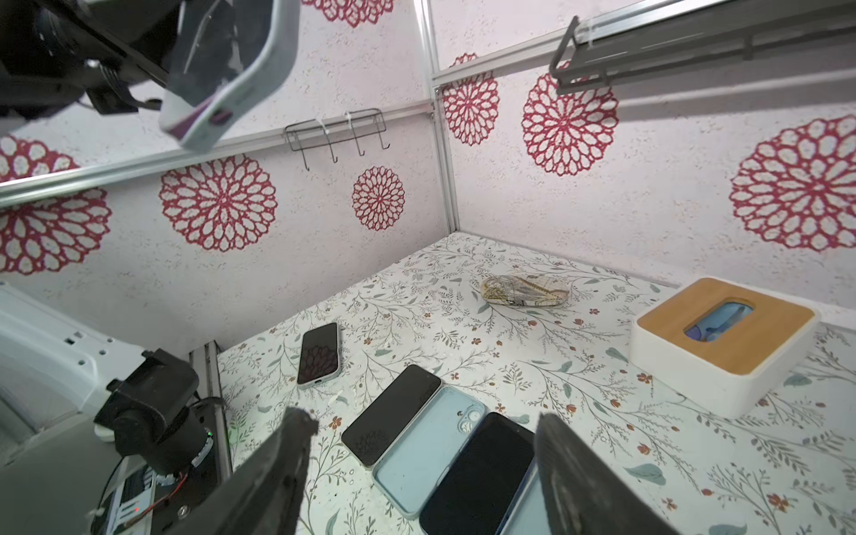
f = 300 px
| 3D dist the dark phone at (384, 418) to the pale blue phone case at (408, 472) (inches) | 3.0 |
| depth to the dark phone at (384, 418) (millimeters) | 409 |
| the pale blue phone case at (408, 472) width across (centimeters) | 7.2 |
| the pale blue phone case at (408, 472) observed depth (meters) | 0.346 |
